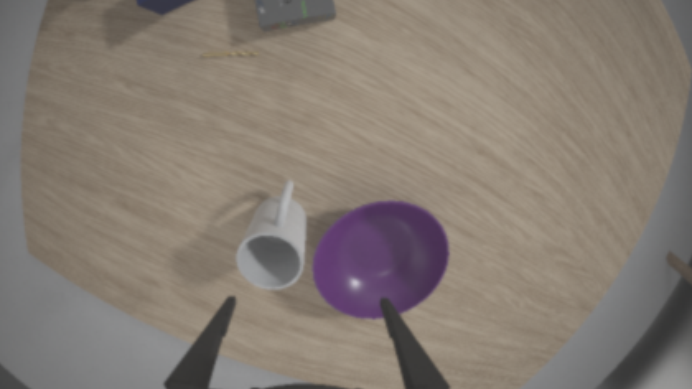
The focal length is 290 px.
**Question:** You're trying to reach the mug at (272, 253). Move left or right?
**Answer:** Left.

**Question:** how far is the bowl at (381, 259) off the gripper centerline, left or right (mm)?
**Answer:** 100 mm right.

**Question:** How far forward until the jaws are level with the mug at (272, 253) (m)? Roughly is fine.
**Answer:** About 0.18 m.

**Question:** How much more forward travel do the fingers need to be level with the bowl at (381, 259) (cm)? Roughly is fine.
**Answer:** About 21 cm.

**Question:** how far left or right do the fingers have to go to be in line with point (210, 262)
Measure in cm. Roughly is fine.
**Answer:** 14 cm left.

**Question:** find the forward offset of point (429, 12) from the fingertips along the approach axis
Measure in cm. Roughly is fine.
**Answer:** About 20 cm.

